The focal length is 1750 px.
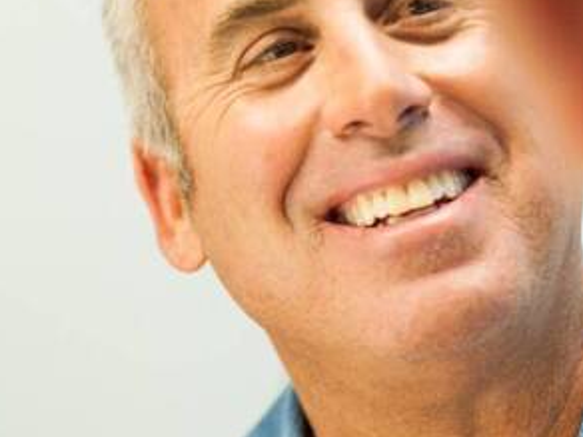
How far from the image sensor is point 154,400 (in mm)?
2615

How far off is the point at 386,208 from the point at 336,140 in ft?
0.20

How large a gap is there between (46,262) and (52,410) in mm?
218

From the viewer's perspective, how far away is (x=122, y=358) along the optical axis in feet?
8.52

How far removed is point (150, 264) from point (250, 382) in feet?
0.79

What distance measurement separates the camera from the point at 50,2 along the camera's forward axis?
2602 millimetres

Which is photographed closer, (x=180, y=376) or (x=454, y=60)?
(x=454, y=60)

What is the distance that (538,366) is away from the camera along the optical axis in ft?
4.04

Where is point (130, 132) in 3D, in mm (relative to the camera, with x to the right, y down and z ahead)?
(-137, -73, 1488)

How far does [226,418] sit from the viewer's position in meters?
2.66

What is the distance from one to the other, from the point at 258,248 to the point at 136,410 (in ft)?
4.45

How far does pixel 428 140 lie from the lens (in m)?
1.20

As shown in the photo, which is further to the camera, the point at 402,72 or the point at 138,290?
the point at 138,290

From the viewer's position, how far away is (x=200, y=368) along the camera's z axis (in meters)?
2.63

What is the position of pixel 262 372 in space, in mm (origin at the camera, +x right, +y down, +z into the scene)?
(-44, 235, 2672)

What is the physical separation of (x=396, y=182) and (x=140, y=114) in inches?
12.8

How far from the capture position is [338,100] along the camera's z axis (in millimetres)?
1227

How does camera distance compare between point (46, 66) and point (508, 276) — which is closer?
point (508, 276)

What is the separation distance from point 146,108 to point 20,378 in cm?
119

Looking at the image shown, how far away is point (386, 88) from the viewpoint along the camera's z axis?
120 centimetres

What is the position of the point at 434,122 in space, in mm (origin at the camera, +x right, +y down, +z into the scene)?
(98, -66, 1208)
